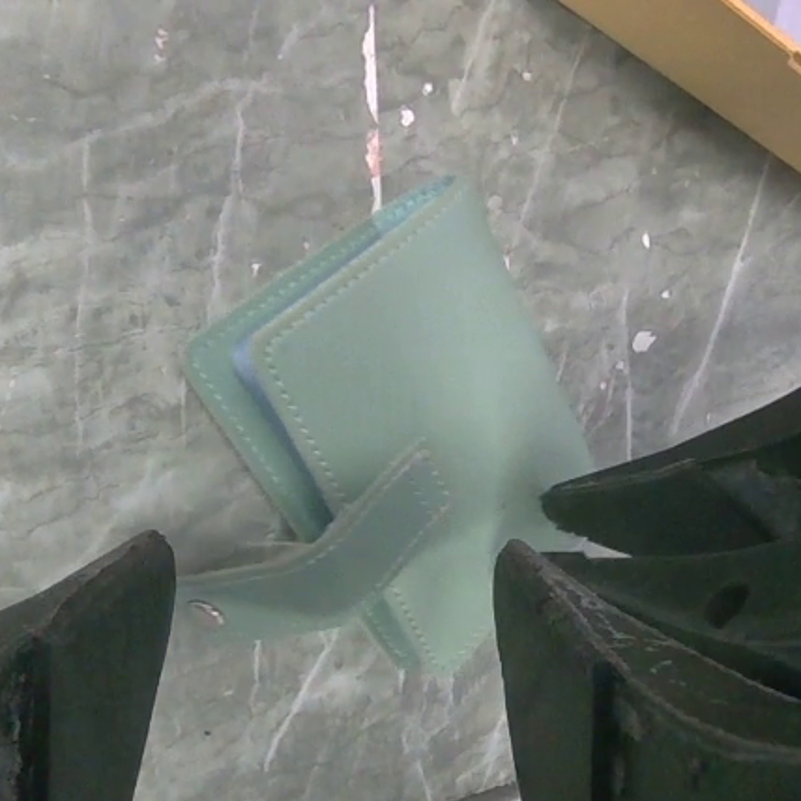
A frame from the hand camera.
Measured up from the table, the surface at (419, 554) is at 2 centimetres.
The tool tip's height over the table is 5 centimetres.
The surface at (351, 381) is 2 centimetres above the table.
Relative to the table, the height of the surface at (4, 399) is 0 centimetres.
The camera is 19 centimetres above the table.
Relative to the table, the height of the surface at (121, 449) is 0 centimetres.
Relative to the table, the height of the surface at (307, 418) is 2 centimetres.
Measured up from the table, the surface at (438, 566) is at 2 centimetres.
